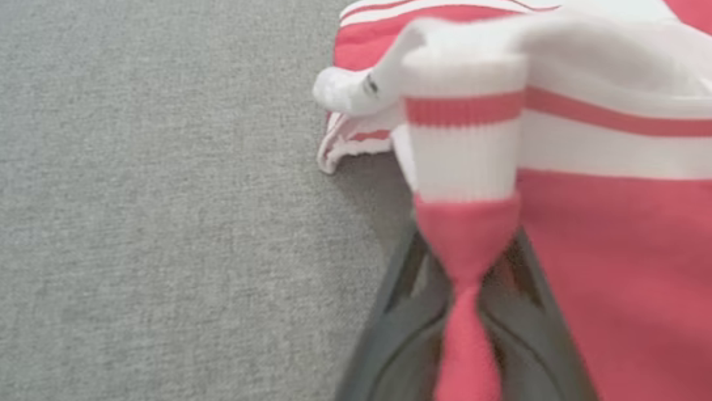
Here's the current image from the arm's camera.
depth from camera for the spot at (x=452, y=257)
Measure in millimetres. Number only.
Answer: 82
Which sits closer to the camera, the spot at (x=220, y=304) or the spot at (x=56, y=67), in this frame?
Answer: spot at (x=220, y=304)
dist the spot at (x=72, y=366) to the spot at (x=111, y=254) (millimetres)? Number only.
Answer: 32
